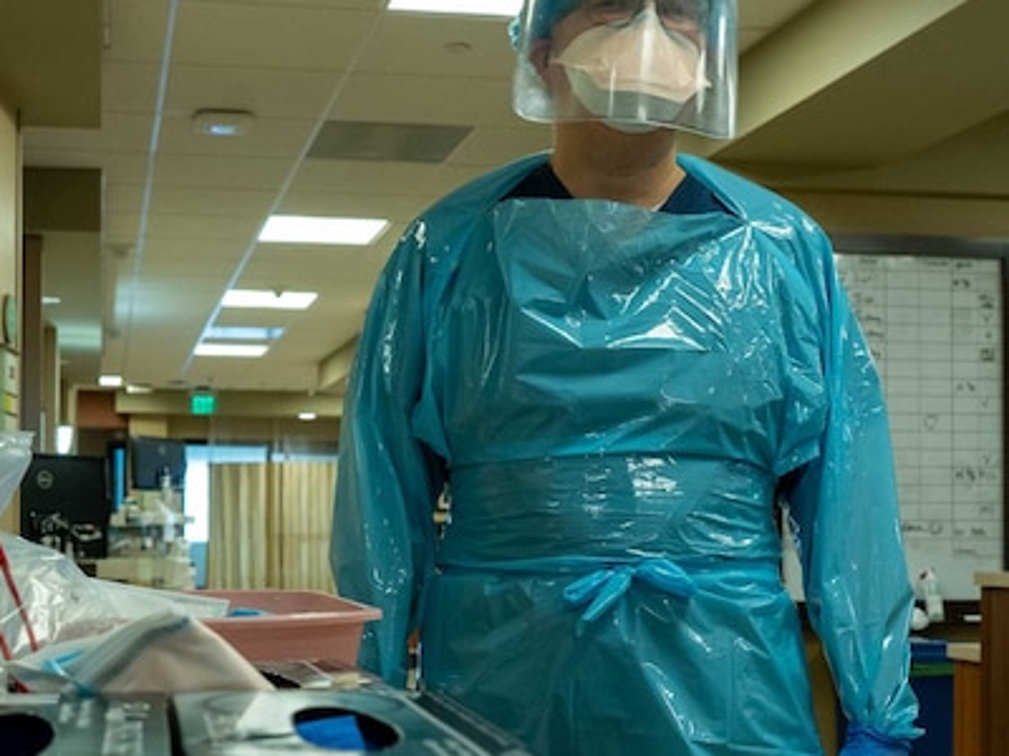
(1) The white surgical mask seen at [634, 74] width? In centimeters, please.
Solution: Roughly 12.4 centimeters.
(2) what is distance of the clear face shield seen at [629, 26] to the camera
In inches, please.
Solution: Roughly 52.8 inches.
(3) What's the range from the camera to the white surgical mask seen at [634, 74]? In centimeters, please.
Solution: Roughly 133.0 centimeters.
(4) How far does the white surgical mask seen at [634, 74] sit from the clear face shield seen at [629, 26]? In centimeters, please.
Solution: Roughly 4.5 centimeters.
